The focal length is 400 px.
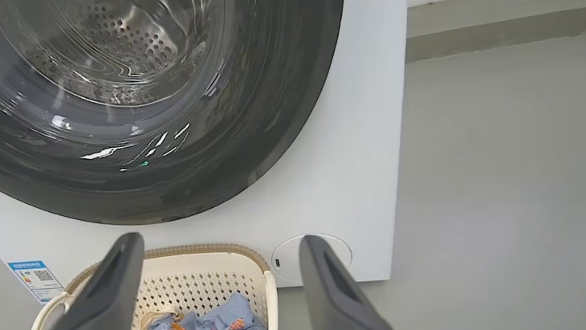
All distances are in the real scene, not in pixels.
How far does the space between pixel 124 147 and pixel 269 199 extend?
18.3 centimetres

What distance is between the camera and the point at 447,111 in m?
0.961

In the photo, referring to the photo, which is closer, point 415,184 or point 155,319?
point 155,319

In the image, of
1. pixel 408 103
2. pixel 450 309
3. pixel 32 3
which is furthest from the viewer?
pixel 408 103

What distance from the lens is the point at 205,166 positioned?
409mm

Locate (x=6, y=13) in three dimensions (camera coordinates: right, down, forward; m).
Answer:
(-0.294, -0.160, 0.365)

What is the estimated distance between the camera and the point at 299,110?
36.8 cm

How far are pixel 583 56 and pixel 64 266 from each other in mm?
1220

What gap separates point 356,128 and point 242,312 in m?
0.238

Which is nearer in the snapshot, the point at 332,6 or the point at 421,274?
the point at 332,6

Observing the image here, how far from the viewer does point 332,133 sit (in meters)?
0.438

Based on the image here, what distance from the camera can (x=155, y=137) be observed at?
421 millimetres

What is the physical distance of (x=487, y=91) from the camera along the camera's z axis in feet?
3.300

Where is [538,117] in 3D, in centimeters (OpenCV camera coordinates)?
(48.0, -9.3, 89.8)

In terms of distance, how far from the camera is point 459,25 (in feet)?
3.804

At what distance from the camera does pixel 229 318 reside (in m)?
0.449

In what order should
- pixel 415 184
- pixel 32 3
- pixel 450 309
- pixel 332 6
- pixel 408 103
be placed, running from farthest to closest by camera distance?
pixel 408 103 > pixel 415 184 > pixel 450 309 > pixel 32 3 > pixel 332 6

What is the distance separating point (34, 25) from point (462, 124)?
0.816 metres

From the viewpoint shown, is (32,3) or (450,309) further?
(450,309)

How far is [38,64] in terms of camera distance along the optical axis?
0.401 m

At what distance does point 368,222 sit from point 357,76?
0.195 meters

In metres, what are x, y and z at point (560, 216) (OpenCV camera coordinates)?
(0.397, 0.078, 0.678)

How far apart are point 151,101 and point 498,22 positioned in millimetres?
1023
